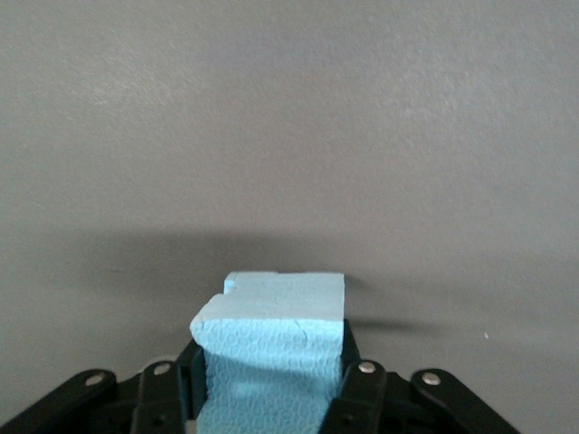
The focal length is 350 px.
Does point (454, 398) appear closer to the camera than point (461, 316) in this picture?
Yes.
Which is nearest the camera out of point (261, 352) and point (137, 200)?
Point (261, 352).
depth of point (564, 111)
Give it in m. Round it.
0.16 meters.
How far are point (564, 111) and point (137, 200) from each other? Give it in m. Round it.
0.22 meters.
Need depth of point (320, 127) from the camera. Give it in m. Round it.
0.17 meters.
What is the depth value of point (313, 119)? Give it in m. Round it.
0.17 meters.
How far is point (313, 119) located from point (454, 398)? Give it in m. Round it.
0.13 meters.
